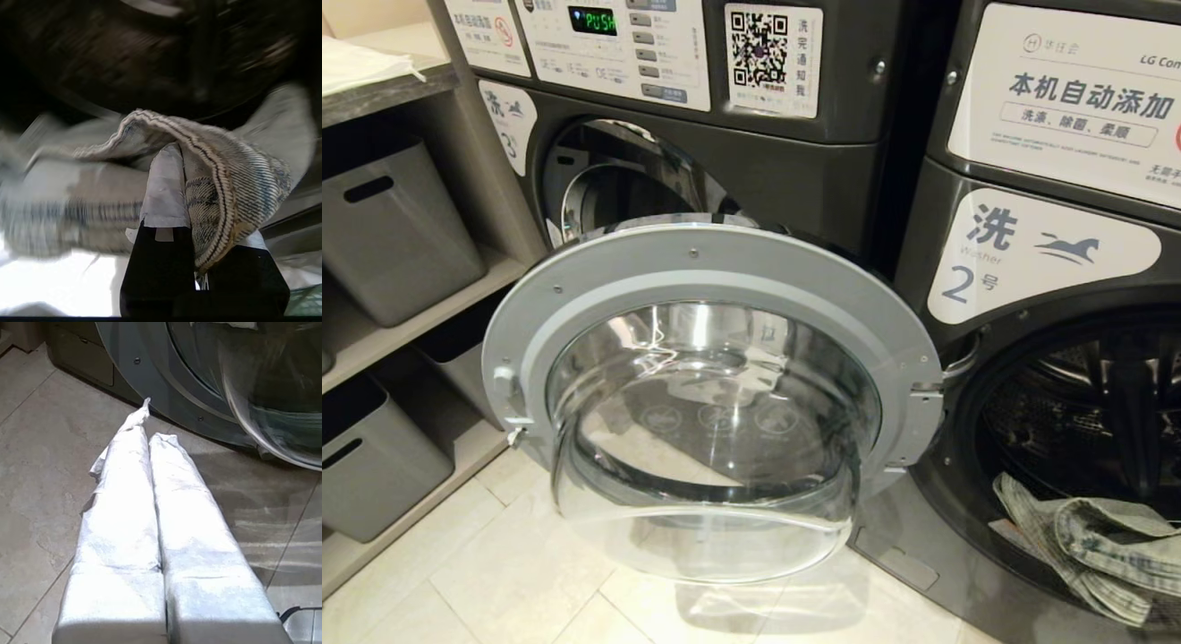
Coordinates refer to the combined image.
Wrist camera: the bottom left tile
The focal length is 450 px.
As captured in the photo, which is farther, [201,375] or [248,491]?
[248,491]

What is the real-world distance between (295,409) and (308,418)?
0.068 feet

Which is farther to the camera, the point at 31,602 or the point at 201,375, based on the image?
the point at 31,602

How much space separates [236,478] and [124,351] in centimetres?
56.7

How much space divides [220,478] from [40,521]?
1.331 ft

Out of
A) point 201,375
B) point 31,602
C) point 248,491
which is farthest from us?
point 248,491

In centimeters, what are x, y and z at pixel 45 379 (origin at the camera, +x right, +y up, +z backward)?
(-30.0, 26.6, -111.8)

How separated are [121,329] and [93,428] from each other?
22.93 inches

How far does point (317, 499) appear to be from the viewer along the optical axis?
3.327ft

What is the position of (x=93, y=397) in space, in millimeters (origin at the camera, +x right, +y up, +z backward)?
(-173, 217, -1105)

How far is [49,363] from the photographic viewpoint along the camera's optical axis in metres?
1.146

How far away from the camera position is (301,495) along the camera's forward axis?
3.335 ft

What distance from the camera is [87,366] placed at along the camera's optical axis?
105.4cm

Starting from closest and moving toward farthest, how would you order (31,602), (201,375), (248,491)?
1. (201,375)
2. (31,602)
3. (248,491)

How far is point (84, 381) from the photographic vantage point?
112.8cm

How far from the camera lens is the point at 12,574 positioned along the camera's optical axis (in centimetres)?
86.0

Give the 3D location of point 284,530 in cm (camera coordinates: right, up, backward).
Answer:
(24.9, -9.7, -96.6)

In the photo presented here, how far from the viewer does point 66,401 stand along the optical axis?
42.92 inches

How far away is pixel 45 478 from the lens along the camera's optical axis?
3.193 feet

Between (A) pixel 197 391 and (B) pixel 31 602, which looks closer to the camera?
(A) pixel 197 391

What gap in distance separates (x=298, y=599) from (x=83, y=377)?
71.0 centimetres

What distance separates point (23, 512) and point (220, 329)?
1.962ft

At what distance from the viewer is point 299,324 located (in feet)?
1.734
